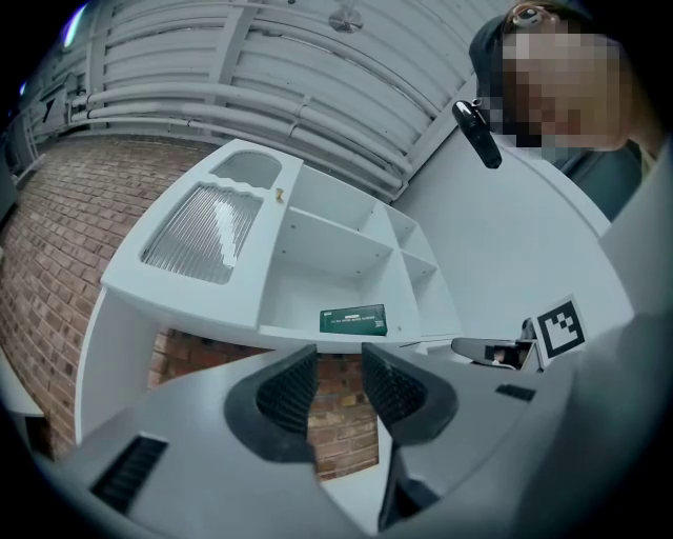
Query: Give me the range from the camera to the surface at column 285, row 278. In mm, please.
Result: 579 mm
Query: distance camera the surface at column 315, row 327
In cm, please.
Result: 53.9 cm
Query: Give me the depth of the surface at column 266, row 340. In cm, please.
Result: 29.4 cm
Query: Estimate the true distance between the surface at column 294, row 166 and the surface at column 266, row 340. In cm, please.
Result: 58.8 cm
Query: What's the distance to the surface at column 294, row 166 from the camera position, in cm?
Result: 52.9 cm
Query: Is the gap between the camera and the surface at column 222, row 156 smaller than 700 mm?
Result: yes
